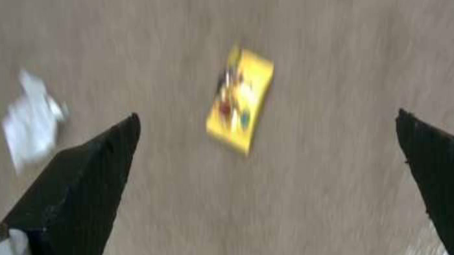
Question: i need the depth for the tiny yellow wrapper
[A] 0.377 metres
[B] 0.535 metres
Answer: [A] 0.377 metres

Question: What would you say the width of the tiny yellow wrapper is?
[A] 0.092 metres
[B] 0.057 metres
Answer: [B] 0.057 metres

